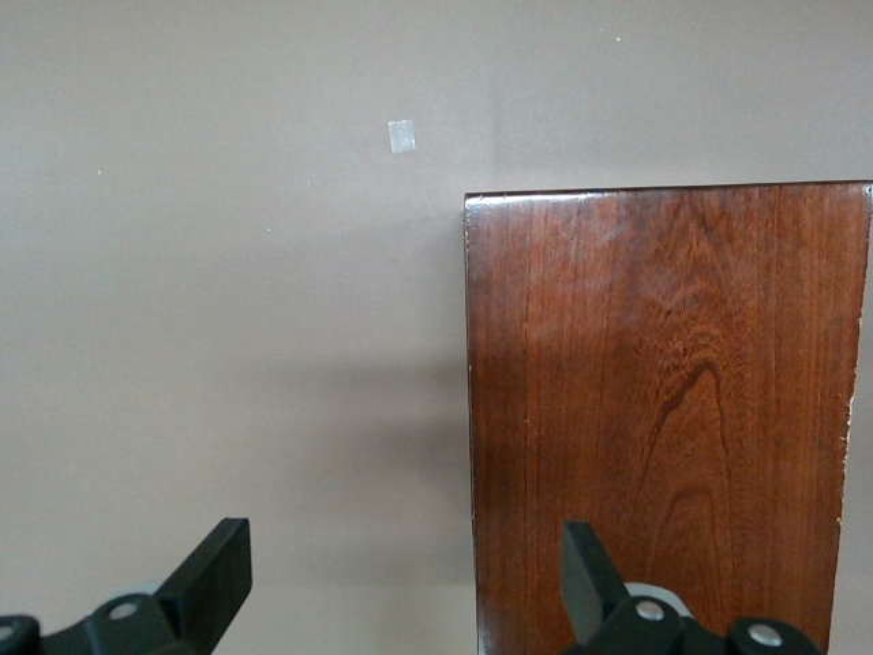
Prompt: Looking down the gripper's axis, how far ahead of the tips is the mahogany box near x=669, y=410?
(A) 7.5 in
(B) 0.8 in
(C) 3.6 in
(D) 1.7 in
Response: (A)

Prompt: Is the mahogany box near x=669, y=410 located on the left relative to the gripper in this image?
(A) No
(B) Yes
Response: (A)

